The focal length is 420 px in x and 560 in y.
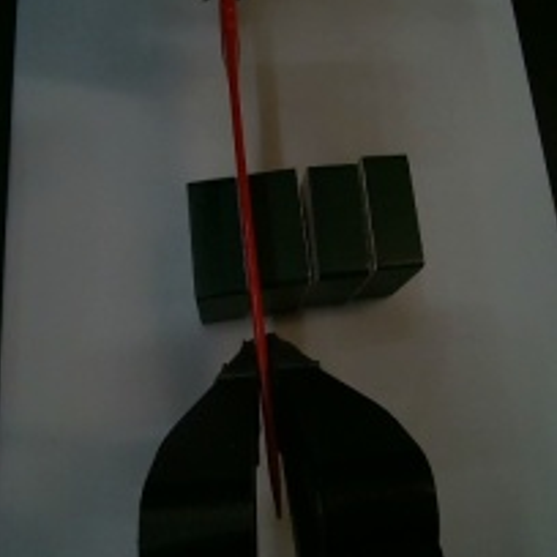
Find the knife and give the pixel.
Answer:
(241, 192)

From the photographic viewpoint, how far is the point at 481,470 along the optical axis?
0.170 m

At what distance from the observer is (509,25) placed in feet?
0.744

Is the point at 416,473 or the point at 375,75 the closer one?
the point at 416,473

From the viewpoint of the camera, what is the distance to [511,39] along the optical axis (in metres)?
0.225

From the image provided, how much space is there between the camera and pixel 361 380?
176 mm

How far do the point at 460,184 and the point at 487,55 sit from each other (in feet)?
0.196

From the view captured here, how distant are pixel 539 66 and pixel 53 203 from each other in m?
0.244

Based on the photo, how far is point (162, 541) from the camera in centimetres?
6.8

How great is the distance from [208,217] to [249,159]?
2.11 inches

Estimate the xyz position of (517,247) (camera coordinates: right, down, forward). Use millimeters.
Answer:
(108, -11, 196)

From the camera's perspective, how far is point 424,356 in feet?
0.591

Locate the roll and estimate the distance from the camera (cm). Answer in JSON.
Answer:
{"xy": [318, 233], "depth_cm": 15.2}

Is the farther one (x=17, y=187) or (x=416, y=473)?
(x=17, y=187)

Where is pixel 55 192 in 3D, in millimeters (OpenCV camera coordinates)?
(-101, -29, 187)

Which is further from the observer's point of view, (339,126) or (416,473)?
(339,126)

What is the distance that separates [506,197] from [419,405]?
87 millimetres

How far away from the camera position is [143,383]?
0.555 ft

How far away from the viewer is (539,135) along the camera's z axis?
8.32 inches
